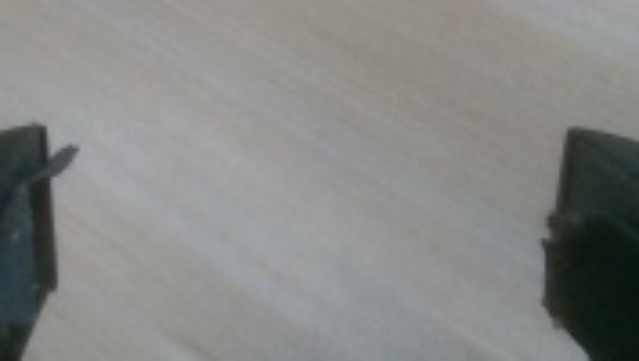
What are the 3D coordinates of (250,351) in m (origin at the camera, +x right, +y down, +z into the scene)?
(-0.012, 0.030, 0.139)

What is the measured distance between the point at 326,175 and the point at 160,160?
0.033 m

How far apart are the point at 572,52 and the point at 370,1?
43mm

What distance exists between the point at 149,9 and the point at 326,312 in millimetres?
81

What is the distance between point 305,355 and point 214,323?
0.055 ft

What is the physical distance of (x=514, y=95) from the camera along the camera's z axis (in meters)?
0.163

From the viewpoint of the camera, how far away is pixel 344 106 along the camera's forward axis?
0.531 ft

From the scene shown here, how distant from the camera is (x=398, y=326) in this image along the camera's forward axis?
0.141 meters

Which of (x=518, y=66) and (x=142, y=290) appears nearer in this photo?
(x=142, y=290)

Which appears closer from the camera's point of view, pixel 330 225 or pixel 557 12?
pixel 330 225

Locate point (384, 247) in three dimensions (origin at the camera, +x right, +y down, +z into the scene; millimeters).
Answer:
(11, 12, 148)

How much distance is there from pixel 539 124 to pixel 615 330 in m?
0.076

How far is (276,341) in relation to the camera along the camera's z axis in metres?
0.140

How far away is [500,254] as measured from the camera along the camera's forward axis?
14.7cm

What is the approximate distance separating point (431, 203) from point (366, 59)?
0.035 meters

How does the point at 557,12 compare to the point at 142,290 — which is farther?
the point at 557,12

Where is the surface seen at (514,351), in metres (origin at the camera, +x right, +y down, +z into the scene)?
(0.032, 0.029, 0.139)

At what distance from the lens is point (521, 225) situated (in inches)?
5.91

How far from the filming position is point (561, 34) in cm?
17.1

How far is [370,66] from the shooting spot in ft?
0.547

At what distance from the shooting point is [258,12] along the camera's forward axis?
0.173 m
